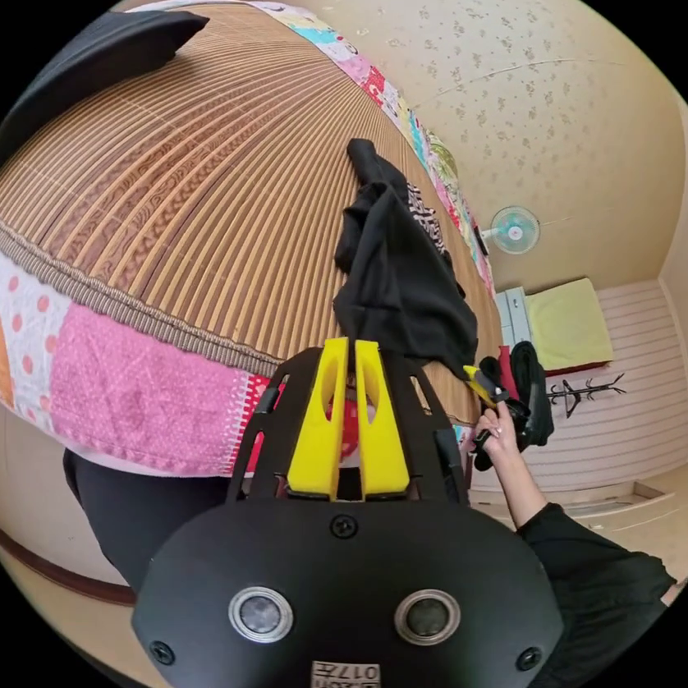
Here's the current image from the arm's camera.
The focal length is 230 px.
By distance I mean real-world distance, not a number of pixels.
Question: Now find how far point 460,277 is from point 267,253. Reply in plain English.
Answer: Estimated: 67.6 centimetres.

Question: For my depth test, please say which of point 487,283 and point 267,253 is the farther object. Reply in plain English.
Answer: Point 487,283 is further away.

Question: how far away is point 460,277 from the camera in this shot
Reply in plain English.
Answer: 66.9 centimetres, roughly.

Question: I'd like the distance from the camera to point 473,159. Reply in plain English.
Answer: The depth is 109.9 centimetres.

